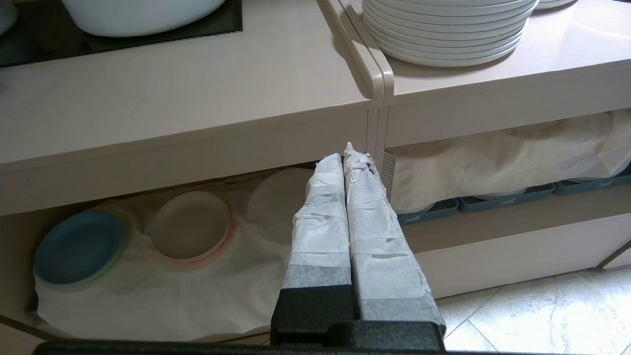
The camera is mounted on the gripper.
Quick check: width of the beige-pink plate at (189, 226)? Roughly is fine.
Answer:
I'd say 19 centimetres.
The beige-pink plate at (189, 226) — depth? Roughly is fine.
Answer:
Looks like 80 centimetres.
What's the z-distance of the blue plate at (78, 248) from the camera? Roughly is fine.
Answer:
Roughly 78 centimetres from the viewpoint.
